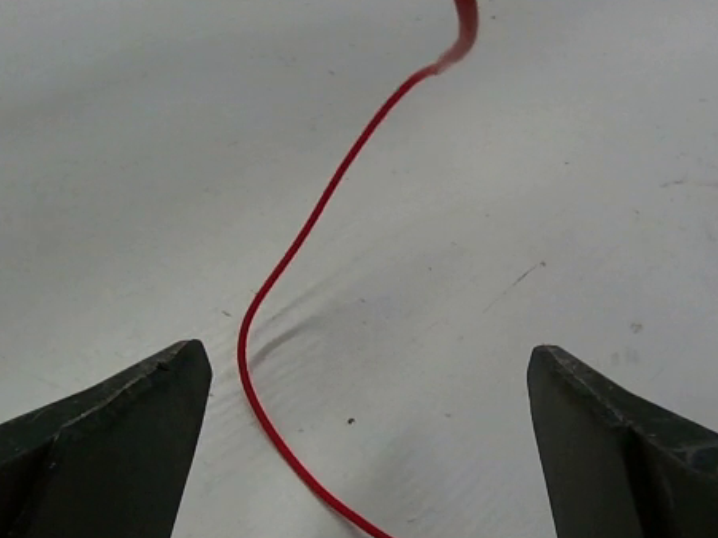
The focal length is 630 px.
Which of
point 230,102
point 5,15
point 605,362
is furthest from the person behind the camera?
point 5,15

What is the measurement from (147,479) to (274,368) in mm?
117

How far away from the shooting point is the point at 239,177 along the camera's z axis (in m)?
0.292

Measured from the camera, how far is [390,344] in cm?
24.5

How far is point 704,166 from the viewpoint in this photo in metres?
0.332

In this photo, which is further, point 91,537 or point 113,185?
point 113,185

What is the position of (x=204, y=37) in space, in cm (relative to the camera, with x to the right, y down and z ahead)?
(-8.6, -12.9, 35.5)

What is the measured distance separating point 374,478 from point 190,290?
0.341 feet

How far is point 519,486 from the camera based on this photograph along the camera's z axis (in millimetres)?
215

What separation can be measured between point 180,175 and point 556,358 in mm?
211

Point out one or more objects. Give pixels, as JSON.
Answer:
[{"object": "cable", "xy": [298, 468]}]

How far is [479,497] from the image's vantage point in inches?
8.33

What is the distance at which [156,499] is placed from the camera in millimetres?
122

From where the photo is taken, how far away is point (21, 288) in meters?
0.245

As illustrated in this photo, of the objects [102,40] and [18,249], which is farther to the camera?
[102,40]

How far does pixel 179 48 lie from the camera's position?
34.6 centimetres

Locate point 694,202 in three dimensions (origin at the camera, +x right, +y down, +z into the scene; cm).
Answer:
(17.3, -3.4, 31.4)
